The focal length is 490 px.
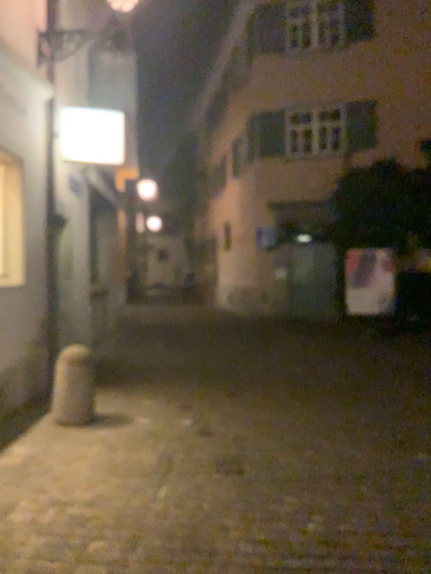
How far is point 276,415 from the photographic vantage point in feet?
16.4

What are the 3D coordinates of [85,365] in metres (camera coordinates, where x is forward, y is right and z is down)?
(4.58, -1.20, 0.79)

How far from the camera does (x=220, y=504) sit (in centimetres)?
308

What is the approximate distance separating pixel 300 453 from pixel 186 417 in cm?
127

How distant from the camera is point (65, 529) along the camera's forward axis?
2.74 meters

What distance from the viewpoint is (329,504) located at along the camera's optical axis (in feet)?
10.3

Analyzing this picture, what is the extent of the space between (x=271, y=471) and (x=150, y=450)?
38.3 inches

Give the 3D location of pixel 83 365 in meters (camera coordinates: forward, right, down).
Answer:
(4.57, -1.22, 0.79)

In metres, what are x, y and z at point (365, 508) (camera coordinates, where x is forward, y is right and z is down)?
(3.12, 0.96, 1.45)

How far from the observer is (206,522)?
9.36ft

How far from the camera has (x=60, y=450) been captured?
3814 mm

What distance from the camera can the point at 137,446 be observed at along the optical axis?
398 centimetres

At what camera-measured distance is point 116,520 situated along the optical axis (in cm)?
284

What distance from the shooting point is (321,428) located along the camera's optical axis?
15.2 feet
